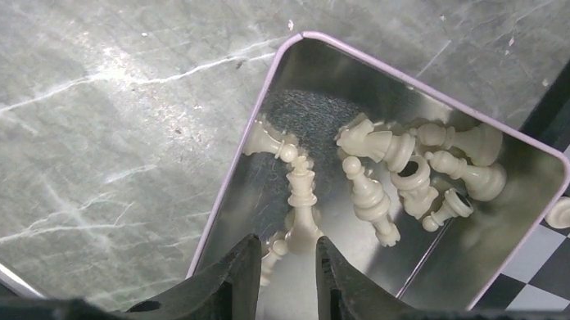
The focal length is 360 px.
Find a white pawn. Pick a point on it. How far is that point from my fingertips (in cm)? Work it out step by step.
Where the fingertips would meet: pixel (287, 240), depth ≈ 14.9 cm
White pawn: pixel (368, 196), depth ≈ 16.2 cm
Forward = object depth - fingertip depth = 16.2 - 14.9 = 1.3 cm
Right of the fingertips ≈ 3.7 cm
Down from the fingertips ≈ -1.8 cm
Total distance = sqrt(forward^2 + right^2 + down^2) = sqrt(1.3^2 + 3.7^2 + (-1.8)^2) = 4.3 cm
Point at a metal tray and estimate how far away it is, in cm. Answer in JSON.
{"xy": [327, 82], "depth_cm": 15.3}
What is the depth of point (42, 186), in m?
0.172
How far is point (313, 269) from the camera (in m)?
0.196
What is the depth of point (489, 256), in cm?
15.3
